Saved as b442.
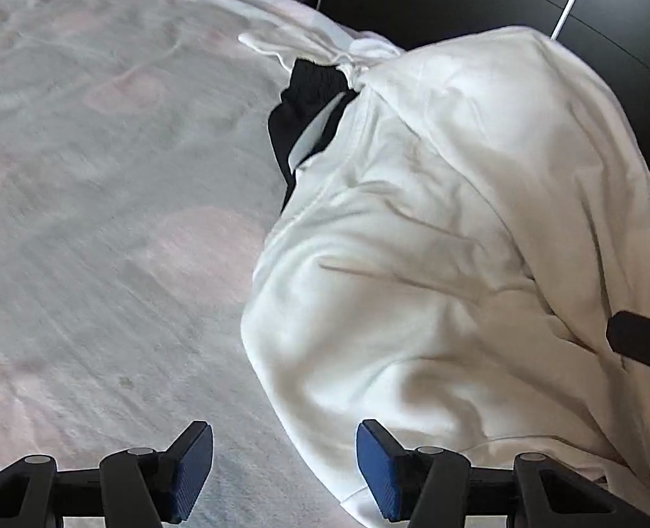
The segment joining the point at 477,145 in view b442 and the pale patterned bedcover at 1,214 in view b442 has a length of 11.0 inches.
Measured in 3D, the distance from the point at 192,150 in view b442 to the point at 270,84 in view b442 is 5.3 inches.
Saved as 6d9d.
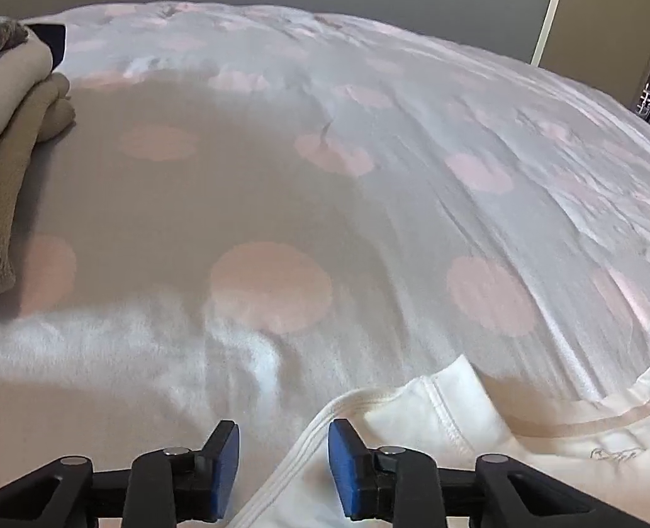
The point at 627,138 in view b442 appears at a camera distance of 9.2 inches.
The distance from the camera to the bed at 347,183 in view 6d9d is 14.7 inches.
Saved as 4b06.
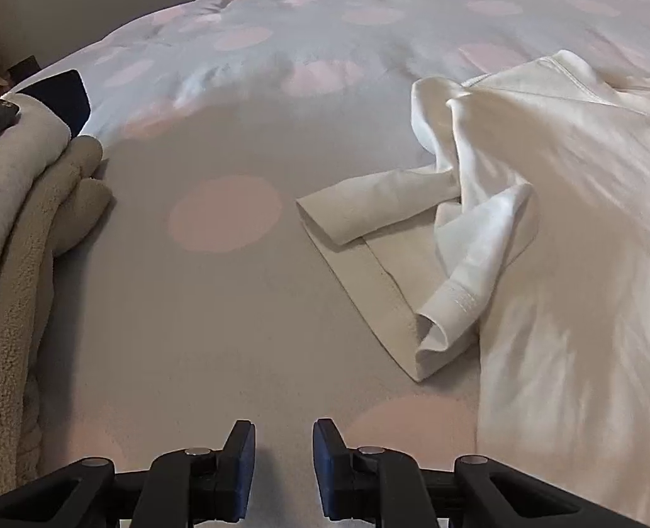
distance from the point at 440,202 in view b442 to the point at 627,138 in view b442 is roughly 5.3 inches
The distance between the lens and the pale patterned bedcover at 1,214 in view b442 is 9.4 inches.
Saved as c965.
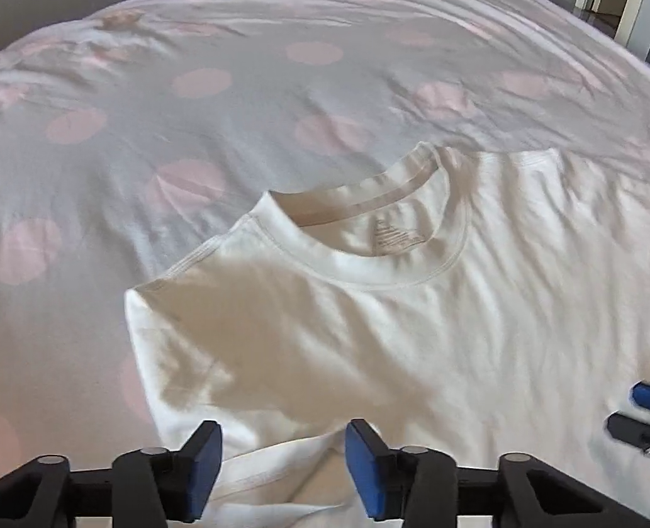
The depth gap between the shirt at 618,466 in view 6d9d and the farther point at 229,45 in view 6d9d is 18.4 inches.
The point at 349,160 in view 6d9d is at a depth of 16.0 inches.
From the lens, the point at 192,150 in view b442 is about 12.6 inches away.
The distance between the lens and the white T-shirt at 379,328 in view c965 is 12.4 inches.
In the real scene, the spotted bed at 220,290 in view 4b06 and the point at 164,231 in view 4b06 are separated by 2.7 inches, point to point.
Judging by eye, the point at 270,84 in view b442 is 16.3 inches from the camera.
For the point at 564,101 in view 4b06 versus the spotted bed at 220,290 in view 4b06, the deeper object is the point at 564,101 in view 4b06.
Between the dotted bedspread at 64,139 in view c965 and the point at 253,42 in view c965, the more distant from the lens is the point at 253,42 in view c965.
